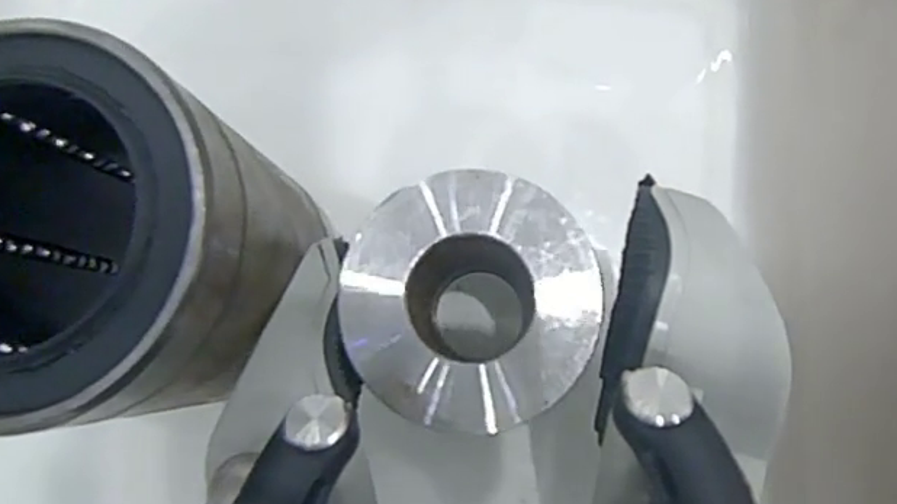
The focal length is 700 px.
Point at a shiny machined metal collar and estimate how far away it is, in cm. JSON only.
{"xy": [550, 262], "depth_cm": 10.2}
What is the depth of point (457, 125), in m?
0.16
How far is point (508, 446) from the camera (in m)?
0.15
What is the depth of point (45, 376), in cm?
8.1
